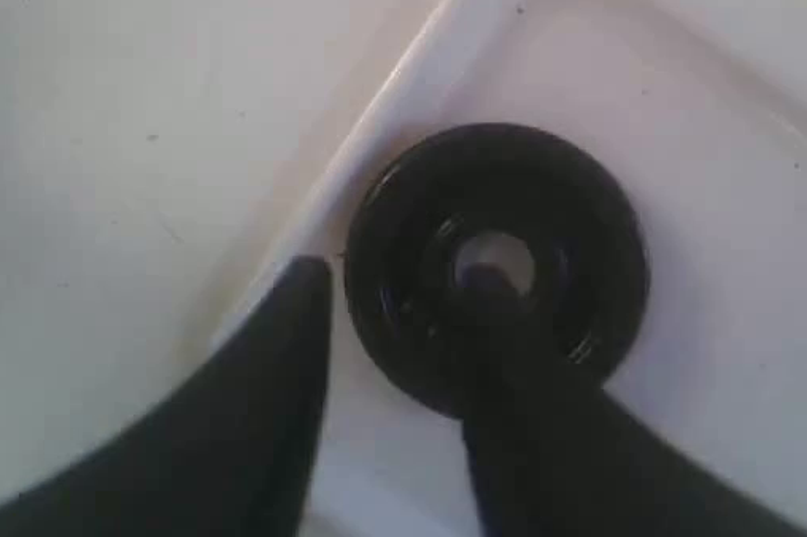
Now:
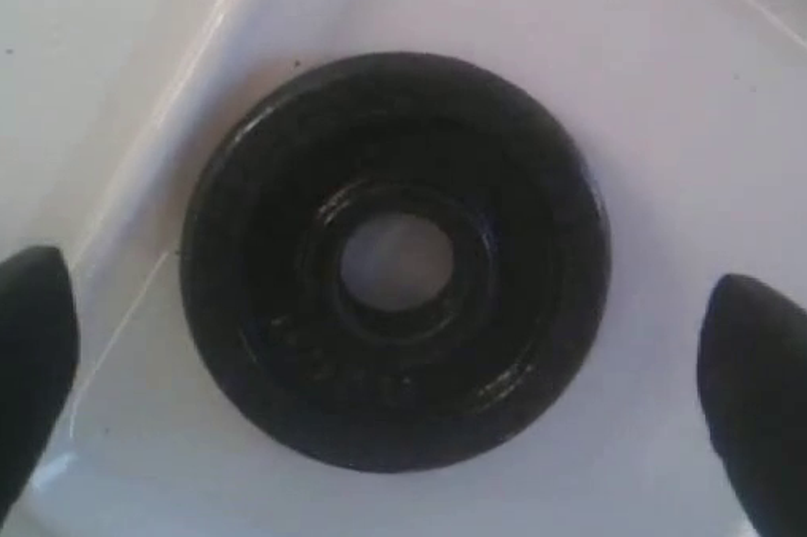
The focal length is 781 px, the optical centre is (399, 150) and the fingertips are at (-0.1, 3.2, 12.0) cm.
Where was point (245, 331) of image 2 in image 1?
[388, 307]
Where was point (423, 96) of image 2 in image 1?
[518, 151]
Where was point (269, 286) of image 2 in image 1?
[405, 277]
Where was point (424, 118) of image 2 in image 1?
[519, 166]
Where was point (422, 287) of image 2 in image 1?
[513, 286]
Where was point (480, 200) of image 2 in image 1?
[556, 229]
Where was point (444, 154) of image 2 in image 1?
[531, 192]
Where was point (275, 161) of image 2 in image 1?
[414, 190]
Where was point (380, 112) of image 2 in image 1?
[488, 160]
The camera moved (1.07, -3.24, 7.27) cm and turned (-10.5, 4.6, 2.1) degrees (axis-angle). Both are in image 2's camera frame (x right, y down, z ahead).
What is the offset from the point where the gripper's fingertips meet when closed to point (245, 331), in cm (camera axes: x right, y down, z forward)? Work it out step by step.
Match in image 1: (388, 307)
Lens distortion: small
Corrected for the turn = (388, 307) rotated by (10.5, -4.6, -2.1) degrees = (329, 164)
Shift in y = 164 - 331 = -167 px
Pixels from centre = 164 - 150 = 14 px
Depth = (focal length * move down - pixels from centre * move ahead) / shift = (781 * (-3.24) - 14 * 7.27) / (-167) = (-2530.44 - 101.78) / (-167) = -2632.22 / (-167) = 15.8 cm
Right of the camera = (x - centre x) * depth / focal length = (245 - 399) * 15.8 / 781 = -3.1 cm
Down from the camera = (y - centre y) * depth / focal length = (331 - 150) * 15.8 / 781 = 3.7 cm
From the fingertips = (right, down, depth) - fingertips = (-3.1, 3.7, 15.8) - (-0.1, 3.2, 12.0) = (-3.0, 0.5, 3.8) cm
Would the fingertips close on that exact spot? no
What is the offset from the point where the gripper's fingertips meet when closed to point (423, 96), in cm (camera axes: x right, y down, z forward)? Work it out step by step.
Match in image 1: (518, 151)
Lens distortion: small
Corrected for the turn = (518, 151) rotated by (10.5, -4.6, -2.1) degrees = (453, 4)
Shift in y = 4 - 96 = -92 px
Pixels from centre = 4 - 150 = -146 px
Depth = (focal length * move down - pixels from centre * move ahead) / shift = (781 * (-3.24) - (-146) * 7.27) / (-92) = (-2530.44 - (-1061.42)) / (-92) = -1469.02 / (-92) = 16.0 cm
Right of the camera = (x - centre x) * depth / focal length = (423 - 399) * 16.0 / 781 = 0.5 cm
Down from the camera = (y - centre y) * depth / focal length = (96 - 150) * 16.0 / 781 = -1.1 cm
From the fingertips = (right, down, depth) - fingertips = (0.5, -1.1, 16.0) - (-0.1, 3.2, 12.0) = (0.6, -4.3, 4.0) cm
Would the fingertips close on that exact spot? no
